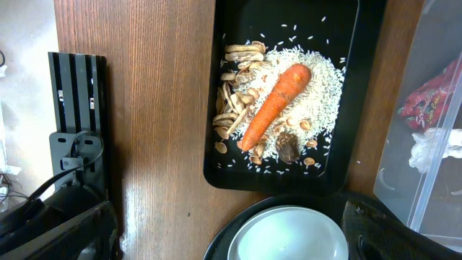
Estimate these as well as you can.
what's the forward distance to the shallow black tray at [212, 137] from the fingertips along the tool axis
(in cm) Approximately 22 cm
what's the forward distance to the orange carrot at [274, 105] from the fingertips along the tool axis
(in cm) Approximately 21 cm
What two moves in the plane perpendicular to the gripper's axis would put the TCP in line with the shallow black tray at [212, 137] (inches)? Left: 1 in, down: 3 in
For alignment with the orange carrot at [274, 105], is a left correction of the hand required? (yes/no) No
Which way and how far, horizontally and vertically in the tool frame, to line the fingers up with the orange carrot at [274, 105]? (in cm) Right: 5 cm, down: 3 cm
